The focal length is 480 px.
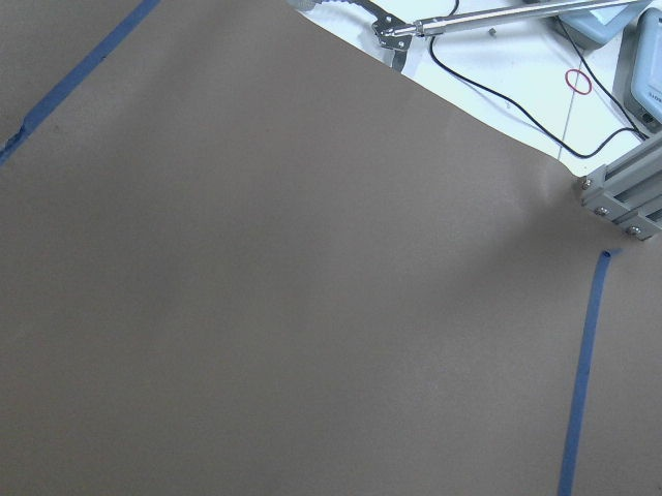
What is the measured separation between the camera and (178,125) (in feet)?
1.028

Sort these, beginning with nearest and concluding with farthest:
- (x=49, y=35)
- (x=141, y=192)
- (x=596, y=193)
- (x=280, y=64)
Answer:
(x=141, y=192) < (x=49, y=35) < (x=280, y=64) < (x=596, y=193)

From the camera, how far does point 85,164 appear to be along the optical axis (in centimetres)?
28.5

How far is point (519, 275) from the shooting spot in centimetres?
35.1

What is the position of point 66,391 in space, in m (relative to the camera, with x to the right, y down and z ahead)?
(-0.132, 0.070, 0.240)

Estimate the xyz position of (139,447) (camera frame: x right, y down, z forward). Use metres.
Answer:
(-0.096, 0.099, 0.240)

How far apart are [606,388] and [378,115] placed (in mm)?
257

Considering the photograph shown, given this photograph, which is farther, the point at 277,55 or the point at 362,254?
the point at 277,55

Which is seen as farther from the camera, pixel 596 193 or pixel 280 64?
pixel 596 193

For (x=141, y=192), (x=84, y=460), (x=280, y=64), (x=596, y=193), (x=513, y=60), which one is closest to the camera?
(x=84, y=460)

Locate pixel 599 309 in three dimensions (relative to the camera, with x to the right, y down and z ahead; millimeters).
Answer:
(202, 44, 362)

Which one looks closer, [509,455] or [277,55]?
[509,455]

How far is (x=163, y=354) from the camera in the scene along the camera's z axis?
0.259 metres

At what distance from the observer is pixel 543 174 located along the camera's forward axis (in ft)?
1.305

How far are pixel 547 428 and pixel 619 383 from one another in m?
0.075

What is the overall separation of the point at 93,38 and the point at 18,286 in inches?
6.84

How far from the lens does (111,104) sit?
11.99 inches

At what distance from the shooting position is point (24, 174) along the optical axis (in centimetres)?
27.2

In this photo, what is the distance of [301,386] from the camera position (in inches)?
10.81

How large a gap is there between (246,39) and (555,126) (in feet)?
1.360

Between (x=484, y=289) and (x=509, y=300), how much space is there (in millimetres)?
20

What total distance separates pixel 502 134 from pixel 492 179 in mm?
48

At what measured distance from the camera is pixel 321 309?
0.296m
